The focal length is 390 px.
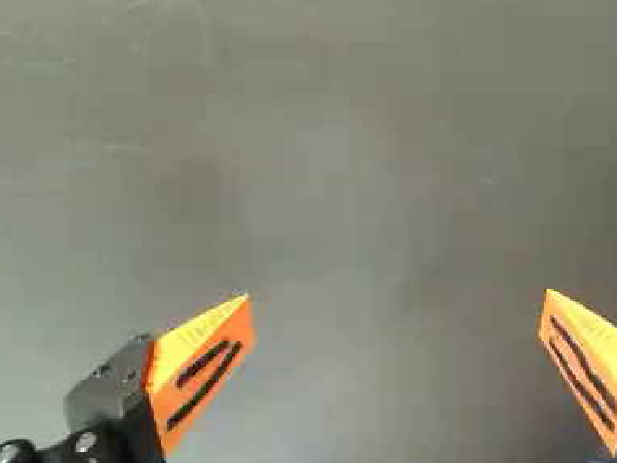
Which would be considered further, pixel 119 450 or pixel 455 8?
pixel 455 8

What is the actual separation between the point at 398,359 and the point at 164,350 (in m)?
0.255

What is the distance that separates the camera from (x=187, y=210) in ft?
0.767

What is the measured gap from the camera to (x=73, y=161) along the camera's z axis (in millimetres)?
210

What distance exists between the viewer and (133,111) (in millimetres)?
198

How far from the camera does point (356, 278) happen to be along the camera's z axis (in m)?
0.285

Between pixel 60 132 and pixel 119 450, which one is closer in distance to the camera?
pixel 119 450

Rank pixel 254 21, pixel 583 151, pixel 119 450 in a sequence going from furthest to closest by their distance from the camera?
pixel 583 151 → pixel 254 21 → pixel 119 450

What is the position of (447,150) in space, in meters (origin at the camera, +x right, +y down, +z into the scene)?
(0.086, -0.051, 0.229)

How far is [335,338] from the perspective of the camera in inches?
12.66

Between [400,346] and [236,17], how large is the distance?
282mm

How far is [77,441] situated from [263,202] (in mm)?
143

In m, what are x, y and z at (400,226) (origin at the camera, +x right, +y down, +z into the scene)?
(0.063, -0.003, 0.261)

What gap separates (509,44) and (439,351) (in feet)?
0.901

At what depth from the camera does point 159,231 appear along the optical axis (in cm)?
24.0

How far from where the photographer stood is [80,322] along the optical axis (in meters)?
0.273

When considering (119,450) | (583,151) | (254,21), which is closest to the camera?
(119,450)

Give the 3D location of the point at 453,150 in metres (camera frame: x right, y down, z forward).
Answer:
(0.091, -0.051, 0.230)

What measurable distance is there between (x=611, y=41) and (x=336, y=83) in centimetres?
16.9

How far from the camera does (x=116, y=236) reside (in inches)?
9.38

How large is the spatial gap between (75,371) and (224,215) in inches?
6.16

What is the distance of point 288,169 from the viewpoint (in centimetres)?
22.6

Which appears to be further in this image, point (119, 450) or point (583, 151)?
point (583, 151)
